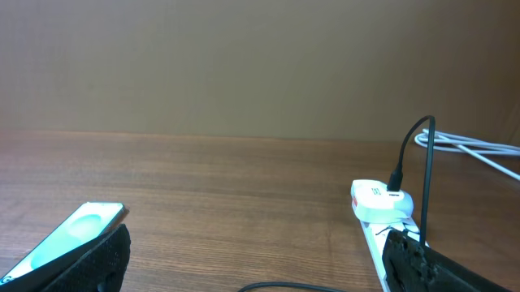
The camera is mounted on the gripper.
Q: Figure out the distance from the fingertips to the phone. Reply in plain English.
A: From the fingertips, the distance to the phone comes to 14.3 inches.
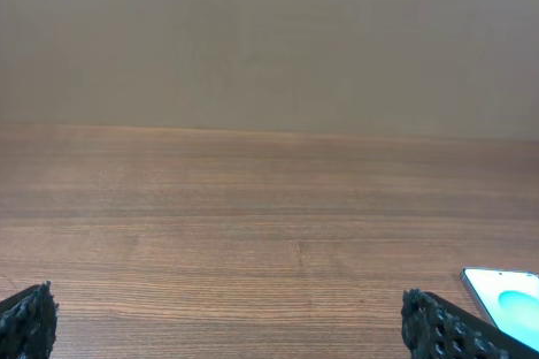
Q: Figure out the distance from the fingertips to the phone. Reply in plain English.
A: From the fingertips, the distance to the phone comes to 13.6 inches.
